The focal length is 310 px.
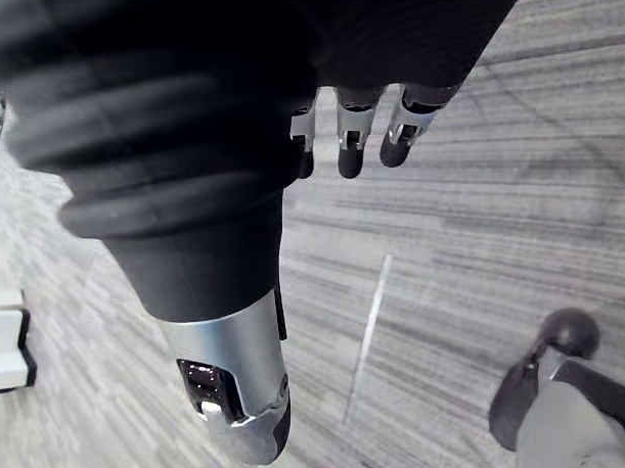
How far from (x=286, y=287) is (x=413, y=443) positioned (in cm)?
35.8

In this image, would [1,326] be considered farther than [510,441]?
Yes

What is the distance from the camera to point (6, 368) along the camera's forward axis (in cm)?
161.5

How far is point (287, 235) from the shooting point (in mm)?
704

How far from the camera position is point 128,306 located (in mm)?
1140

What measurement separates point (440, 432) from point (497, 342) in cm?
15.6

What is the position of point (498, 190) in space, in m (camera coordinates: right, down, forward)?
(0.270, -0.063, 0.469)

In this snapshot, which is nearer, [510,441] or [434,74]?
[434,74]

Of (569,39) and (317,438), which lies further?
(317,438)

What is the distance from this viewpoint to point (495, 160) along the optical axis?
479 millimetres

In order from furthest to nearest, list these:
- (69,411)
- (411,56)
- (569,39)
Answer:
(69,411) > (569,39) > (411,56)

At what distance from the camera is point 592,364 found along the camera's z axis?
0.37 m

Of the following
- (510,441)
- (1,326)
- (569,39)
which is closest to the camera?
(510,441)

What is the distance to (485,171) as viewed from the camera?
0.48 metres

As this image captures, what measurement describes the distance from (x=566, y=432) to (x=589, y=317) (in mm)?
225

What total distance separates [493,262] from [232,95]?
1.616ft

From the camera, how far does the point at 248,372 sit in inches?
2.59

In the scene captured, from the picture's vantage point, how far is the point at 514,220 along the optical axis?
45.1 centimetres

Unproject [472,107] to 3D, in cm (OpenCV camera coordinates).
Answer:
(25.2, -20.0, 51.3)

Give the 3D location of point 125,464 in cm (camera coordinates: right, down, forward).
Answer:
(-61.0, 75.3, 96.3)

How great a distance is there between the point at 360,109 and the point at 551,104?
0.47m

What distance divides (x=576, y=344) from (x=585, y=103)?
1.018 ft

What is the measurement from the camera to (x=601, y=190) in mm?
400
